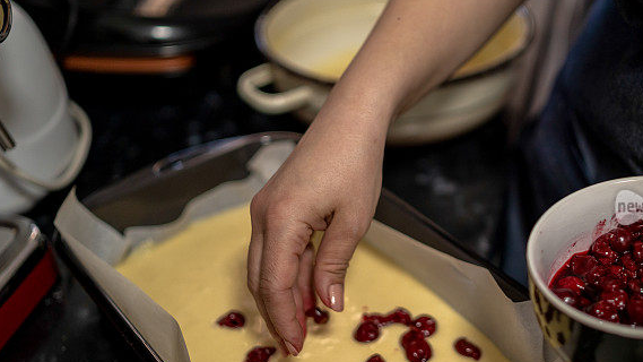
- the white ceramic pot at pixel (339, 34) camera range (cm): 105
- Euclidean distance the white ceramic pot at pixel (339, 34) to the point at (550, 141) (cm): 30
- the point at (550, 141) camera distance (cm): 84
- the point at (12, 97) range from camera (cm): 80
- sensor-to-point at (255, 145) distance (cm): 88
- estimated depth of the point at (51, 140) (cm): 85
